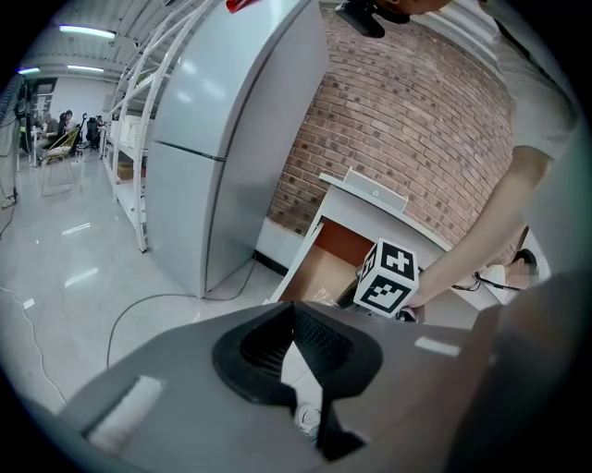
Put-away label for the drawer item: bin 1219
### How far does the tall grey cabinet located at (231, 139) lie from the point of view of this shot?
0.353 meters

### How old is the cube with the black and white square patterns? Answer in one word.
Unknown

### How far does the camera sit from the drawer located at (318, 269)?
0.411 meters

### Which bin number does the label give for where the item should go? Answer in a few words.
Bin 1219

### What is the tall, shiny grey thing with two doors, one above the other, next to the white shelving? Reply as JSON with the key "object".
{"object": "fridge"}

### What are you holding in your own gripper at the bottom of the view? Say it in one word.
Nothing

